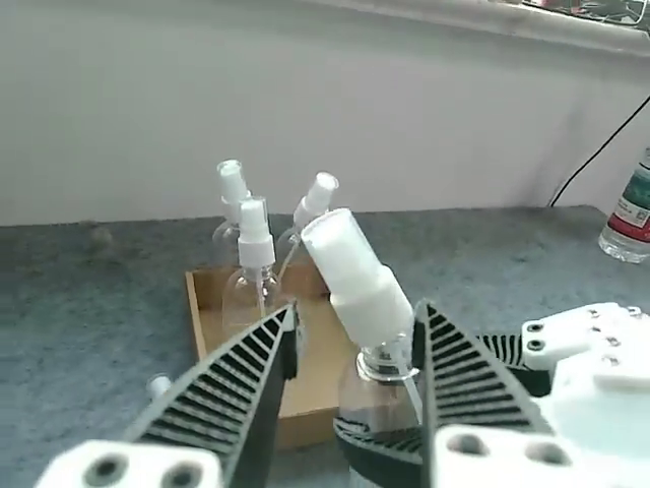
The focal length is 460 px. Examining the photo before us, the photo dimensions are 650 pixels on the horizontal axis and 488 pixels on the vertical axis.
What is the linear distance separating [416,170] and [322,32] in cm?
21.9

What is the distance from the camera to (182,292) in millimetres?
415

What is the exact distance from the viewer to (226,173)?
0.311 m

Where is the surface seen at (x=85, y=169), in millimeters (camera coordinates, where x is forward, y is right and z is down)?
(452, -235, -73)

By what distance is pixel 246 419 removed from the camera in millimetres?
89

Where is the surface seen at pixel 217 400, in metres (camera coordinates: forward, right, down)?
(0.093, -0.022, 0.031)

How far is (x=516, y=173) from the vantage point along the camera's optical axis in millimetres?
665

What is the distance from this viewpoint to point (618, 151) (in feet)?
2.309

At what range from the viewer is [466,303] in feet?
1.523

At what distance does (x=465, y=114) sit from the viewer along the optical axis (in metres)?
0.576

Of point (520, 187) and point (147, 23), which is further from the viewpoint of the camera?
point (520, 187)

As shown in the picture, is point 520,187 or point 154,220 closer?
point 154,220

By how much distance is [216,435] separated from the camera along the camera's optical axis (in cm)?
8.4

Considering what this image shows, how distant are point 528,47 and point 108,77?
0.469m

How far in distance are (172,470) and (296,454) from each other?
25.0cm

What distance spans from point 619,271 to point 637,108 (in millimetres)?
282

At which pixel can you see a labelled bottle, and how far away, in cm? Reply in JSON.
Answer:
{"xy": [632, 209], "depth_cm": 59.0}

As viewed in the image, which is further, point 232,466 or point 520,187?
point 520,187
